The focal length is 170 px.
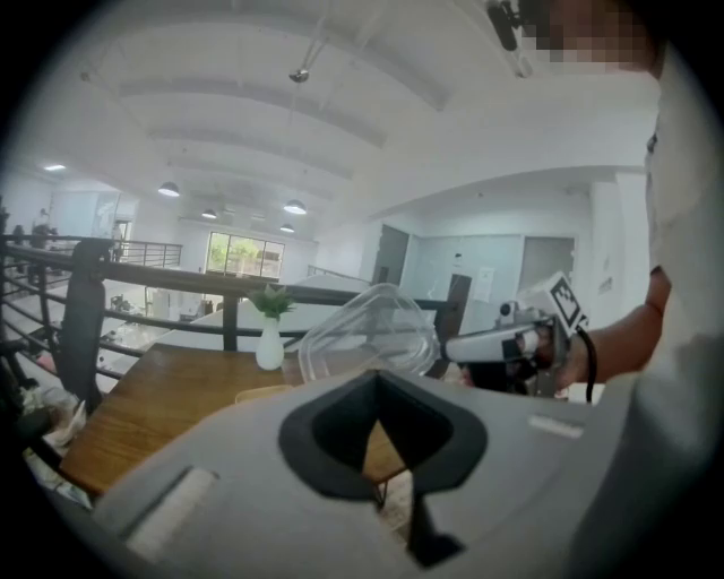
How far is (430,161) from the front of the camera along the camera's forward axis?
5.973 feet

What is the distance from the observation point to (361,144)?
9.472 ft

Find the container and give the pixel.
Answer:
(368, 336)

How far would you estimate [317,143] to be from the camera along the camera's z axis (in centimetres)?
291.3

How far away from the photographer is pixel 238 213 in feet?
15.967

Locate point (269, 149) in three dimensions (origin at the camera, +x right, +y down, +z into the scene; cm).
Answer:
(-231.5, -317.7, 297.2)

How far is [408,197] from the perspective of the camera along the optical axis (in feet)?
7.007

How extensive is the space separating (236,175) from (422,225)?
5.502 metres

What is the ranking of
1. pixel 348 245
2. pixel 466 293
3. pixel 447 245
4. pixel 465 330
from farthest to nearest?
pixel 348 245
pixel 447 245
pixel 465 330
pixel 466 293

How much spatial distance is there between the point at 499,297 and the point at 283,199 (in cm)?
665.6

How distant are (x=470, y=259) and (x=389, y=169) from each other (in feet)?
7.901

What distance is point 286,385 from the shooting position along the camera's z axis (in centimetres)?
49.1

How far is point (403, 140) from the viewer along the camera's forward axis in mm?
2337

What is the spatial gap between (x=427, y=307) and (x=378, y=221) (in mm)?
3052

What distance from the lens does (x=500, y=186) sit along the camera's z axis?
1.235 meters

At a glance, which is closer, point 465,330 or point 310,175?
point 465,330

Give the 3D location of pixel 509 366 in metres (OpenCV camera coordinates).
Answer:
(0.175, 0.101, 0.167)

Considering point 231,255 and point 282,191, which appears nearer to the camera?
point 282,191
